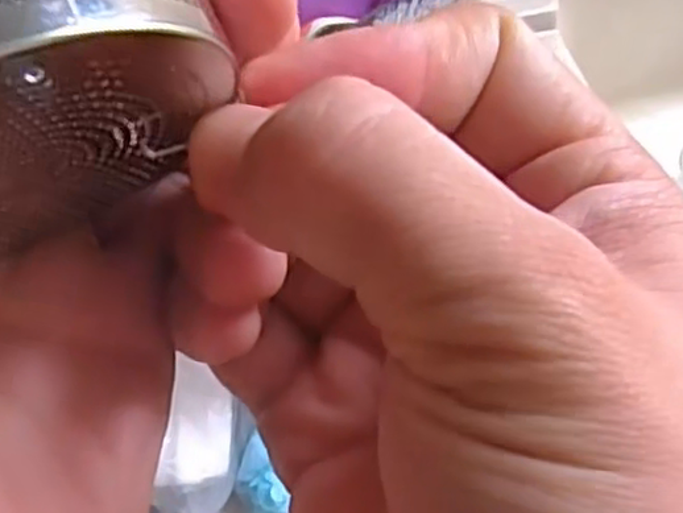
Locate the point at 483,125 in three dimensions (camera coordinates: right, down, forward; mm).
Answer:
(23, -21, 137)

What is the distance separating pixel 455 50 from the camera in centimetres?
13.3

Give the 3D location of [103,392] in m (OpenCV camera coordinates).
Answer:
(-0.038, 0.022, 0.134)

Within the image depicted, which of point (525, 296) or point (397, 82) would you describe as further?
point (397, 82)

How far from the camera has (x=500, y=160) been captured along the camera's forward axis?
136 mm

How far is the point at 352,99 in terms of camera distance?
0.10 metres

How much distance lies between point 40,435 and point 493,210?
7.7cm

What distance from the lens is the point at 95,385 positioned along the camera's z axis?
13.4cm

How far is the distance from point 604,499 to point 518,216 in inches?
1.28

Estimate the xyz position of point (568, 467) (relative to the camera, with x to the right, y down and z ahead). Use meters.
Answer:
(0.025, 0.023, 0.088)

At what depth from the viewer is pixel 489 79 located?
13.7 cm

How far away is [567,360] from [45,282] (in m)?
0.09

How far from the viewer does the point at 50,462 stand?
123mm

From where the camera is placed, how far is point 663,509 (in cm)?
8.7

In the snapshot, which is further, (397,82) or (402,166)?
(397,82)

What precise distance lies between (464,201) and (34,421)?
0.247 ft

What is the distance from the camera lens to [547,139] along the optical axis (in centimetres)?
13.3

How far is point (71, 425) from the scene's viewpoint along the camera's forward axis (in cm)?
12.9

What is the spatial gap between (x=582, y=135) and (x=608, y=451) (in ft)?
0.20

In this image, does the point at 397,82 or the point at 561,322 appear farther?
the point at 397,82
